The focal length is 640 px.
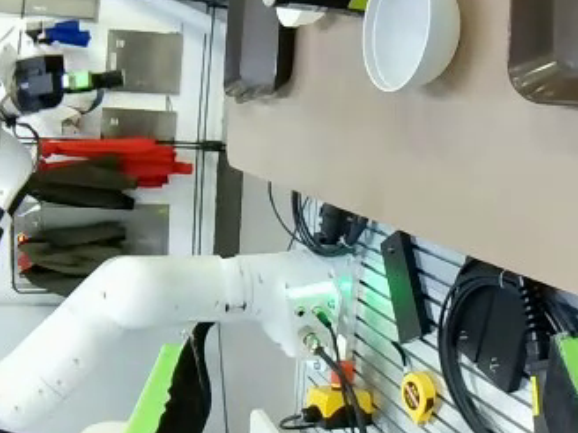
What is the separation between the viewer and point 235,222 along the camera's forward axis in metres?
4.525

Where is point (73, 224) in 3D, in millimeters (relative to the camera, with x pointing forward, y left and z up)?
(4142, 1451, -66)

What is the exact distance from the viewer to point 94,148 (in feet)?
12.376

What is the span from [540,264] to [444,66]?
180mm

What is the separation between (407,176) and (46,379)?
0.626 m

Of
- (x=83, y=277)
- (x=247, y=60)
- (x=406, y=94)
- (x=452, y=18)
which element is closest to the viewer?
(x=452, y=18)

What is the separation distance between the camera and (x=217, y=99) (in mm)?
4195

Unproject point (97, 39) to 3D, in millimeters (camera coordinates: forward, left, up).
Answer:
(3805, 1221, 1088)

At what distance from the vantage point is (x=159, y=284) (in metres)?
0.964

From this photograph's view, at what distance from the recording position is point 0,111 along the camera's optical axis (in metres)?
0.976

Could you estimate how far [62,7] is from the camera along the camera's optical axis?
3667 millimetres

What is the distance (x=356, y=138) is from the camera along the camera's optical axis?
68.4 cm

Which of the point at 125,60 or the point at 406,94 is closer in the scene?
the point at 406,94

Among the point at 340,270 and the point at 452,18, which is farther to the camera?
the point at 340,270

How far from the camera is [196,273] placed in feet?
3.294

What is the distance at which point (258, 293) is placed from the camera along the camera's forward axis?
1028 mm

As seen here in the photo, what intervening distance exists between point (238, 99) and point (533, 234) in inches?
27.43

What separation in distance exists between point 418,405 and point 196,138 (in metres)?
3.571

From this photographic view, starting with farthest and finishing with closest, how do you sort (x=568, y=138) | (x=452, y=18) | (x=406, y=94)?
(x=406, y=94) > (x=452, y=18) > (x=568, y=138)

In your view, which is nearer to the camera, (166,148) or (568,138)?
(568,138)

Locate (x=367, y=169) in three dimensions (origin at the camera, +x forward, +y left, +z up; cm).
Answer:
(66.6, -8.2, 4.9)

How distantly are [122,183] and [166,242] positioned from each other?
0.599m

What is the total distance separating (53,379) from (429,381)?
1.767 feet
